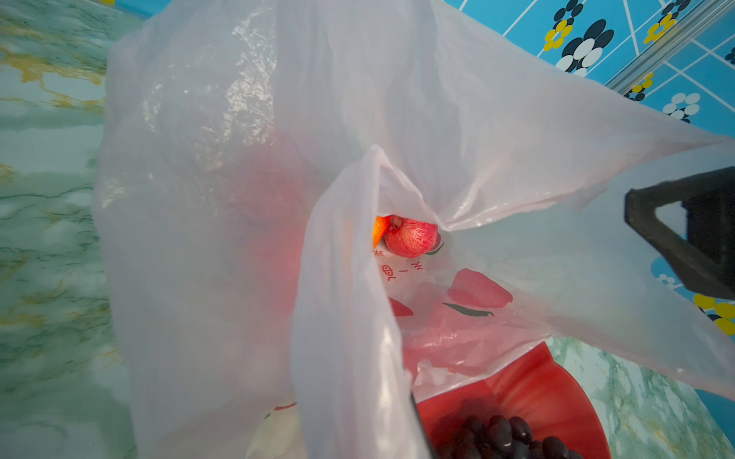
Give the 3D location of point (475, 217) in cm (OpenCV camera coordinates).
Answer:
(3.0, 0.1, 8.6)

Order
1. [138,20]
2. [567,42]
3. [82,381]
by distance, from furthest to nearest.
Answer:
[567,42] → [138,20] → [82,381]

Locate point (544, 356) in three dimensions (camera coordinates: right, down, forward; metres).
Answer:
(0.167, 0.141, 0.269)

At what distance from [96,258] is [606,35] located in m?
0.84

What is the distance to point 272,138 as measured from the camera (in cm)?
14.9

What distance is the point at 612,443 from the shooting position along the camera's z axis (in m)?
0.32

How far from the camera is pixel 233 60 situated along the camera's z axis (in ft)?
0.45

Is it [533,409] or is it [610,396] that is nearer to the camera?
[533,409]

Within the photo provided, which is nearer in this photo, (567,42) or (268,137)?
(268,137)

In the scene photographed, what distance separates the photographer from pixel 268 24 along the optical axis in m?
0.14

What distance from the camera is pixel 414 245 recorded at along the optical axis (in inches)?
10.60

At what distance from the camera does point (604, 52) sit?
572 millimetres

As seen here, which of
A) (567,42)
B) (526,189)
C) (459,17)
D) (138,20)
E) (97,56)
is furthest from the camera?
(567,42)

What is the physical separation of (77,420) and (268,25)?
0.727 feet

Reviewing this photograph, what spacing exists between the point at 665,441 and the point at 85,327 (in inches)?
26.09

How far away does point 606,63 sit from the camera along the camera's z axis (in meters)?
0.60

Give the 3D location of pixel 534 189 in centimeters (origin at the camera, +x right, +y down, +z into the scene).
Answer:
(5.5, -0.8, 9.5)

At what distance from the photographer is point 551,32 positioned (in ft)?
1.66

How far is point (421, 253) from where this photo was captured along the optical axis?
0.919 feet

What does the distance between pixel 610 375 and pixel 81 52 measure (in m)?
0.74

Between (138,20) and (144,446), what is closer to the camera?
(144,446)

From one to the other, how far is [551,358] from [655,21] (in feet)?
2.32

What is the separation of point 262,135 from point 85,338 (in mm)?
155
